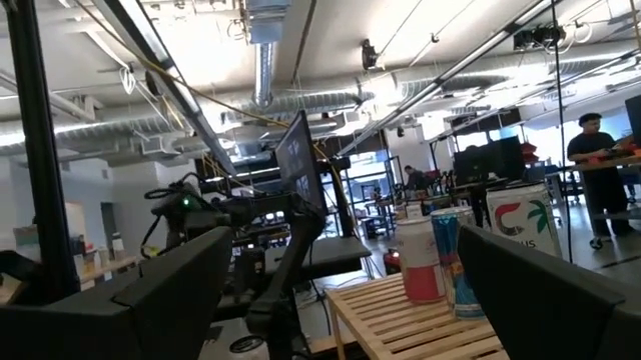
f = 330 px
The range from the camera to the shelf at (421,320) is 0.43 m.
The range from the camera to the surface at (582,185) is 3.65 m.
The range from the camera to the surface at (281,62) is 4.07 m.
